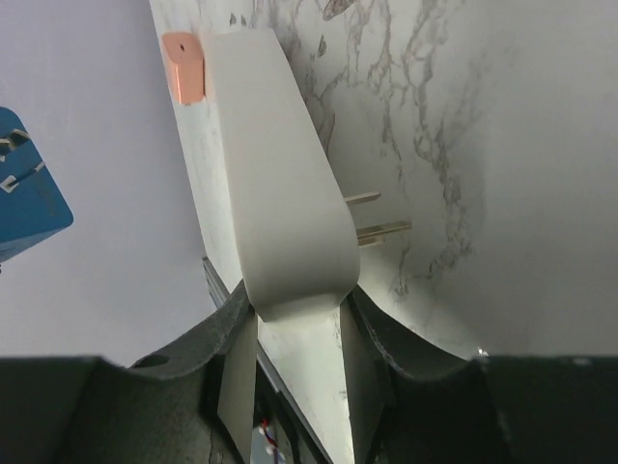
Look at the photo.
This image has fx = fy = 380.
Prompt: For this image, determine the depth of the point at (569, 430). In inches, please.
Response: Estimated at 1.2 in.

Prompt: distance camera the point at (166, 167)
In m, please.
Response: Looks like 0.622 m.

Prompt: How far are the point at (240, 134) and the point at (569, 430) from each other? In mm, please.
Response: About 109 mm, straight-line.

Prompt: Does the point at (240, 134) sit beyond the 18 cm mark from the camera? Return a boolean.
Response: false

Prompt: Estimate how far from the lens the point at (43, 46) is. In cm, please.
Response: Roughly 49.9 cm.

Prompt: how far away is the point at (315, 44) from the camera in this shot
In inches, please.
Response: It's roughly 5.9 in from the lens.

